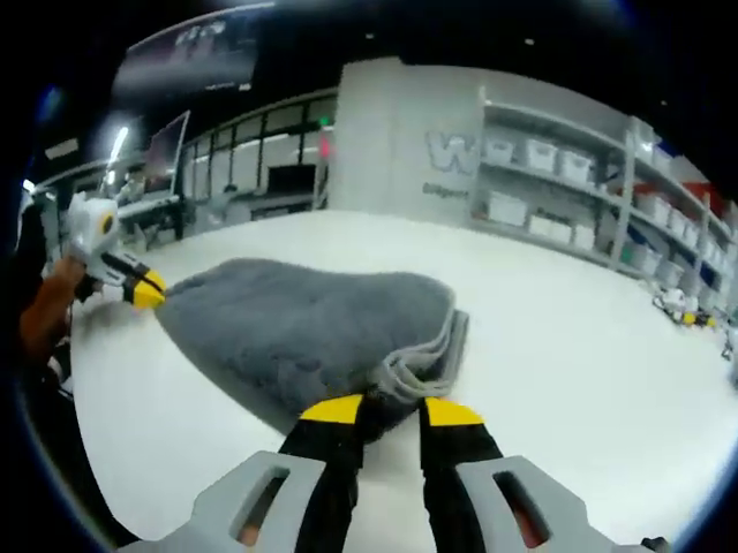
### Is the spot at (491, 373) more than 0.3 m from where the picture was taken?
Nope.

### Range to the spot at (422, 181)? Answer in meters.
2.55 m.

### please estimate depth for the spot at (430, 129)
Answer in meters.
2.30 m.

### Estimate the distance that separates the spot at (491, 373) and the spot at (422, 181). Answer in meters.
2.69 m.

